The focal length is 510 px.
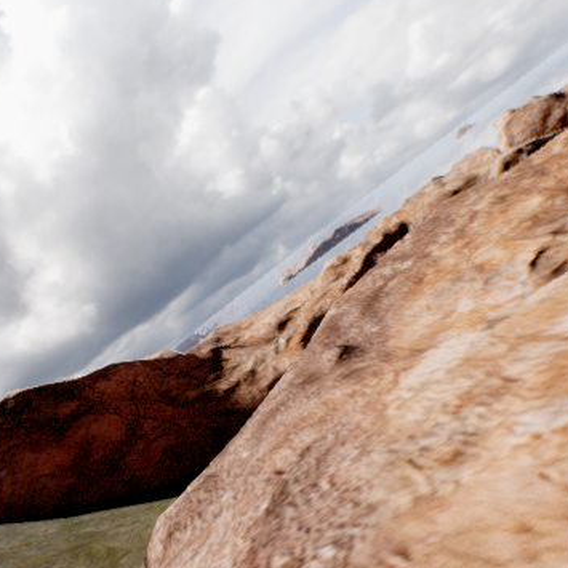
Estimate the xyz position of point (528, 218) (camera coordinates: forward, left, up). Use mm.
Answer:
(19768, -8239, 2021)

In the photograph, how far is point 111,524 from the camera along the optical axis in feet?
55.9

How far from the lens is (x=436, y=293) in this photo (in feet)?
59.4

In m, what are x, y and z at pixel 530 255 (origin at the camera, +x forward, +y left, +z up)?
(16.78, -7.12, 0.65)

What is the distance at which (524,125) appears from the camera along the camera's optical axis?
60.7m

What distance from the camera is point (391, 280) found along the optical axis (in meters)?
21.2

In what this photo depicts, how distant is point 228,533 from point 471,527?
439 centimetres

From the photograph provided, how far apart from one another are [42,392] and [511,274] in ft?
73.3

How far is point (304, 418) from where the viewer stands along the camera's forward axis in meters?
12.1

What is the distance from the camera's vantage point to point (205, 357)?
3765 centimetres

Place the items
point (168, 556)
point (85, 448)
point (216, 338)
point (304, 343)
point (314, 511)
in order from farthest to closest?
point (216, 338) > point (304, 343) > point (85, 448) > point (168, 556) > point (314, 511)

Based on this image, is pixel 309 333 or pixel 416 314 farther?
pixel 309 333

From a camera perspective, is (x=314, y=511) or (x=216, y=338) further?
(x=216, y=338)

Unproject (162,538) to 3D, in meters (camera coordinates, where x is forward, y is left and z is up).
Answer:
(10.30, 2.65, -5.60)

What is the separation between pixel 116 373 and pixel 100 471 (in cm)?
597

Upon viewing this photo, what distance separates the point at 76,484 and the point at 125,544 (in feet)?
35.8

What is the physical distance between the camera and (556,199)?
20.4 meters

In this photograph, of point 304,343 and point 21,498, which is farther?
point 304,343

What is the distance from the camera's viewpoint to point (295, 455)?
10.4m

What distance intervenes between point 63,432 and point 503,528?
959 inches

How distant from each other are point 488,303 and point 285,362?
18.7 metres

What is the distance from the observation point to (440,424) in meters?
7.95

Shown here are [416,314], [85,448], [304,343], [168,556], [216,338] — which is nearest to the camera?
[168,556]
